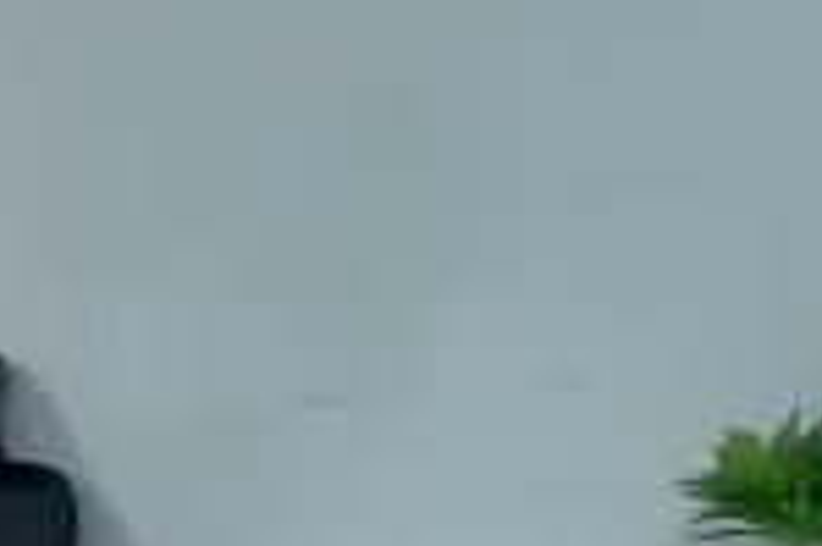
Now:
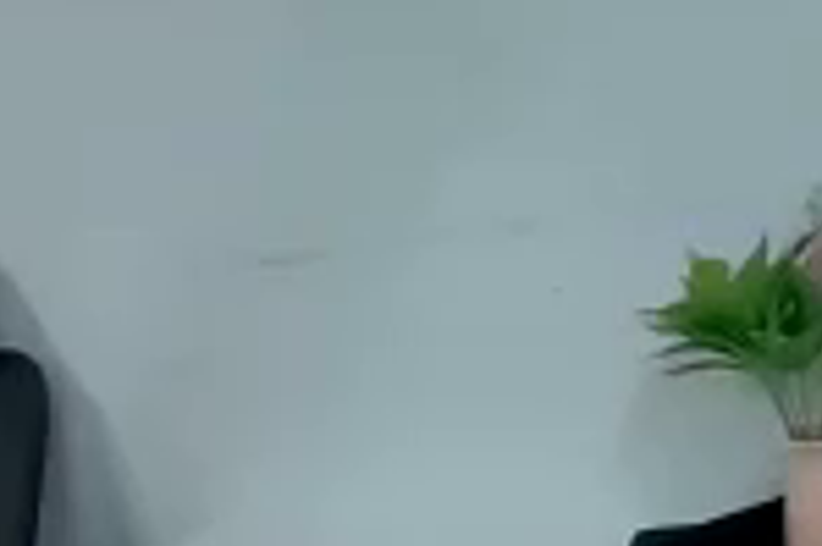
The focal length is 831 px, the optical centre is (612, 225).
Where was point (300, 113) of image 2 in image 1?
[349, 262]
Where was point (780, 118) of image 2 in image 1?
[812, 292]
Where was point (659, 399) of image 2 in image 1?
out of view
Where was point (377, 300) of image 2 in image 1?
[413, 448]
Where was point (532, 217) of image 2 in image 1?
[569, 377]
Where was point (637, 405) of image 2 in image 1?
out of view
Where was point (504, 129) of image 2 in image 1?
[546, 291]
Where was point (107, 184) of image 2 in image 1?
[154, 314]
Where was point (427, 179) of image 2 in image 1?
[469, 334]
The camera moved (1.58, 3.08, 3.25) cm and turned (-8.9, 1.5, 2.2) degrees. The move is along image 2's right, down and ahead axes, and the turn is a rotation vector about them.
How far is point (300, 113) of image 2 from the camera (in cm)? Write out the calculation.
In image 1: (349, 262)
Lens distortion: too large to triangulate
Depth ≈ 80.1 cm
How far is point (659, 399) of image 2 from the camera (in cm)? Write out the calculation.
In image 1: out of view, so can't triangulate
Depth ≈ 75.9 cm
